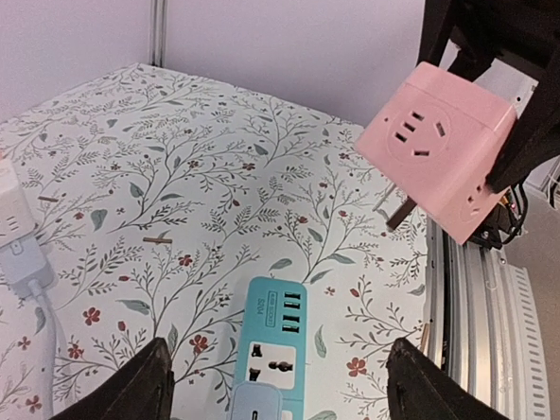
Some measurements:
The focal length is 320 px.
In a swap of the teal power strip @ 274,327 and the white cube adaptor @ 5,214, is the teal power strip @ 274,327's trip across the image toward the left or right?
Left.
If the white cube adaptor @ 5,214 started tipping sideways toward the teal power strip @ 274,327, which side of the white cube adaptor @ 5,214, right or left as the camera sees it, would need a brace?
Right.
